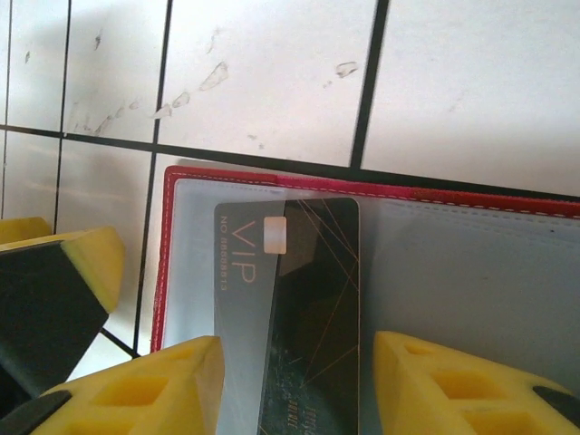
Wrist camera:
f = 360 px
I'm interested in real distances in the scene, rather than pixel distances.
The vector from pixel <566, 202> to pixel <318, 412> has a length of 3 inches.
The vector from pixel <84, 331> to pixel <143, 368> has a length of 3 inches.
The vector from pixel <241, 263> to pixel <99, 236> has a length of 3 inches.
Between pixel <364, 349> and pixel <84, 331>, the object deeper in the scene is pixel <84, 331>.
Measured from the camera, the closer of pixel <99, 236> and pixel <143, 368> is pixel <143, 368>.
